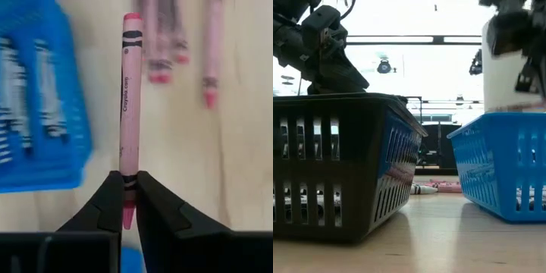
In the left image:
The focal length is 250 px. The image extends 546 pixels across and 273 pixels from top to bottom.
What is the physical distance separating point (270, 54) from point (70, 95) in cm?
14.3

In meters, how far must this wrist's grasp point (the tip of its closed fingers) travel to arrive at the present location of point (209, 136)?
0.11

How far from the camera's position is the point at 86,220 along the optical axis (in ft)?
0.20

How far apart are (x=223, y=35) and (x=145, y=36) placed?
0.06m

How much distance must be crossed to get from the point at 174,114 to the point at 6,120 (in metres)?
0.16

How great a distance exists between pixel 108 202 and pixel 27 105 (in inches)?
7.27

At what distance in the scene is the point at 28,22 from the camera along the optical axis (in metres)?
0.20

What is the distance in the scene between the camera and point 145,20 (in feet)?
0.62

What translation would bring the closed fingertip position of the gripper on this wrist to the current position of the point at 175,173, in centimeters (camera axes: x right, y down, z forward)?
(3.4, 1.2, 10.0)

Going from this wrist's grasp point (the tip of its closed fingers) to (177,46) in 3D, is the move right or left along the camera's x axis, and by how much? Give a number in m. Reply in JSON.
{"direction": "right", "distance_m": 0.032}

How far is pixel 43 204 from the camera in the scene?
0.801 feet

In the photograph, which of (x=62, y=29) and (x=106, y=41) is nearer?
(x=62, y=29)

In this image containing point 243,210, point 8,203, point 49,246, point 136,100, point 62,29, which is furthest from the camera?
point 8,203

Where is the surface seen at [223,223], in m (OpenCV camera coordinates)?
(0.070, 0.071, 0.208)

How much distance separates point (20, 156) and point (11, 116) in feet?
0.13

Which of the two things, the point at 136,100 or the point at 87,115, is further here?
the point at 87,115

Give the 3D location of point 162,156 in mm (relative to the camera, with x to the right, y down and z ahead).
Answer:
(21, 16, 209)

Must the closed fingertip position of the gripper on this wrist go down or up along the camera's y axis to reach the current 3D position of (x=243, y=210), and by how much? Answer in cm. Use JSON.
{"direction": "down", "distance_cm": 3.9}

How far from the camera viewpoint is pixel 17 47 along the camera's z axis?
0.719ft

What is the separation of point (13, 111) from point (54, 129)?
46 mm

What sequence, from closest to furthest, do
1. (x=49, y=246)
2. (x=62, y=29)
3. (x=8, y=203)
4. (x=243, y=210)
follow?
(x=49, y=246) < (x=62, y=29) < (x=243, y=210) < (x=8, y=203)

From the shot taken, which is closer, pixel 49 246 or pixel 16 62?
pixel 49 246

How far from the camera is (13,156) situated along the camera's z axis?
23.2 cm

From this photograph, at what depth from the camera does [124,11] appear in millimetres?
197

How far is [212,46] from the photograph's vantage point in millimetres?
183

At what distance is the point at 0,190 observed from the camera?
0.18m

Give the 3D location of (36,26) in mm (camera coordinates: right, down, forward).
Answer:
(-90, -99, 212)
